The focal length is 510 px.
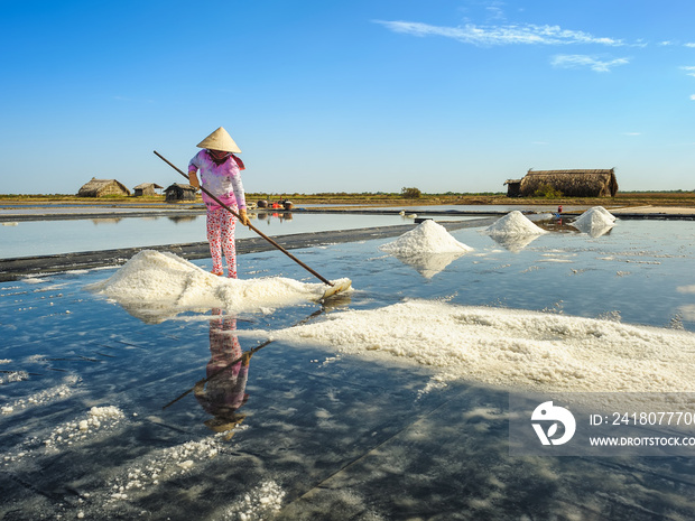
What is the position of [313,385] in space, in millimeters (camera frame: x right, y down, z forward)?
(-173, 632, 2552)

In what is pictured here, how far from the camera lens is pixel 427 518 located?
152 cm

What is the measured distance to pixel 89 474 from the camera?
174 cm

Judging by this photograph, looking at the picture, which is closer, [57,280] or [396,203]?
[57,280]

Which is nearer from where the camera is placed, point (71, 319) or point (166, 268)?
point (71, 319)

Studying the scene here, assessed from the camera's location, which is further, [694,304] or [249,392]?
[694,304]

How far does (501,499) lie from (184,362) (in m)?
1.94

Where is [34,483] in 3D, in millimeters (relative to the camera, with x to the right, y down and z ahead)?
(-1060, 755, 1685)

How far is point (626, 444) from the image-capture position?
2022 mm

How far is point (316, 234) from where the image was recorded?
38.0ft

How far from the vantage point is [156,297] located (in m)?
4.77

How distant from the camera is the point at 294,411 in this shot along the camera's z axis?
225 centimetres

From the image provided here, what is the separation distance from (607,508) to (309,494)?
36.0 inches

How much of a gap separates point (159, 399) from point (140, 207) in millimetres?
29348

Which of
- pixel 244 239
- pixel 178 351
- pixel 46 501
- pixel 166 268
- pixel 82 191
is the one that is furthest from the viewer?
pixel 82 191

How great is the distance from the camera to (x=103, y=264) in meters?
7.08

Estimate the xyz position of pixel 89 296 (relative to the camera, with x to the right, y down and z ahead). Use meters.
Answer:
(-2.52, 0.35, 4.88)

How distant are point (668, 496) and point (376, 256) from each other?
645 centimetres

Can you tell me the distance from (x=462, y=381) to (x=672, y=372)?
1125mm

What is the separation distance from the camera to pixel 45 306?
4.41 meters

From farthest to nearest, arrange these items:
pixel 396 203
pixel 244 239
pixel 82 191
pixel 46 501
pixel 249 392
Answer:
pixel 82 191
pixel 396 203
pixel 244 239
pixel 249 392
pixel 46 501

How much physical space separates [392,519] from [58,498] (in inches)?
41.9

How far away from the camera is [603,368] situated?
2814 mm
